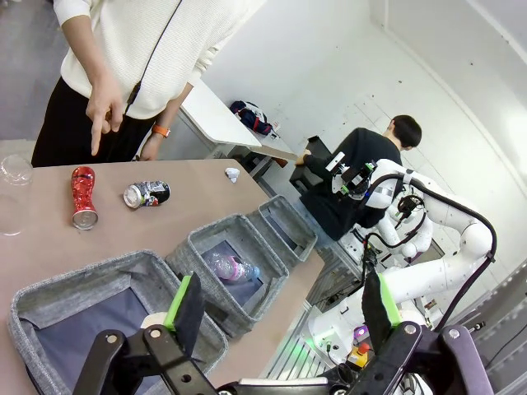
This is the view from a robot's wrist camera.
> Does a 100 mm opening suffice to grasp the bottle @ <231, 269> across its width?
Yes
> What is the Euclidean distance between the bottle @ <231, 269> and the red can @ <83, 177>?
~375 mm
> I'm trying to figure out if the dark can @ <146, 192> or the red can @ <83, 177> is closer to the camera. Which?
The red can
